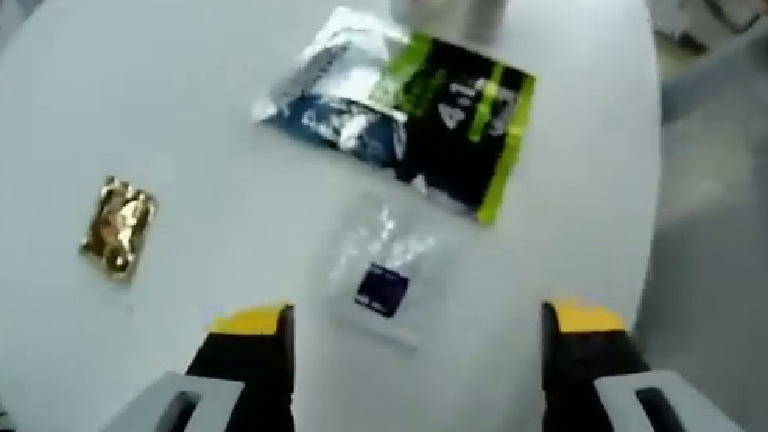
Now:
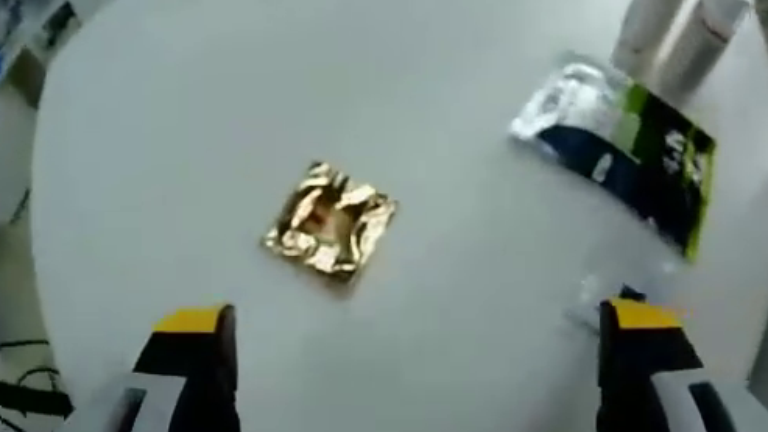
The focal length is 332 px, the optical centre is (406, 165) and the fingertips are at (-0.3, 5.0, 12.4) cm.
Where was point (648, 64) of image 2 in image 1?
[438, 10]
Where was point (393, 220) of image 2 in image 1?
[154, 217]
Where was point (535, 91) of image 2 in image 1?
[290, 66]
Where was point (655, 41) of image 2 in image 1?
out of view
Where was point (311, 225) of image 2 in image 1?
[105, 230]
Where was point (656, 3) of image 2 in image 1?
out of view
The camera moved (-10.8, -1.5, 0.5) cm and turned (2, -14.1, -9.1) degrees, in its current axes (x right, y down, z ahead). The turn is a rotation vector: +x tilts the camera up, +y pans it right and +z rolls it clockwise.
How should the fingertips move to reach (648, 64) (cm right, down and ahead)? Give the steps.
Same point in image 1: (438, 10)
Lens distortion: too large to triangulate
Estimated depth ≈ 21.8 cm
Right of the camera ≈ 20.7 cm
Down from the camera ≈ -8.6 cm
Offset = (right, down, depth) - fingertips = (20.7, -8.6, 21.8) - (-0.3, 5.0, 12.4) = (21.0, -13.6, 9.4) cm
Is that point where the fingertips would close? no
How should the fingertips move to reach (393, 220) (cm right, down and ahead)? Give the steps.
Same point in image 1: (154, 217)
Lens distortion: too large to triangulate
Estimated depth ≈ 18.4 cm
Right of the camera = (x - centre x) * depth / focal length = (393 - 406) * 18.4 / 332 = -0.7 cm
Down from the camera = (y - centre y) * depth / focal length = (220 - 165) * 18.4 / 332 = 3.0 cm
Offset = (right, down, depth) - fingertips = (-0.7, 3.0, 18.4) - (-0.3, 5.0, 12.4) = (-0.4, -2.0, 6.0) cm
Is that point where the fingertips would close? no
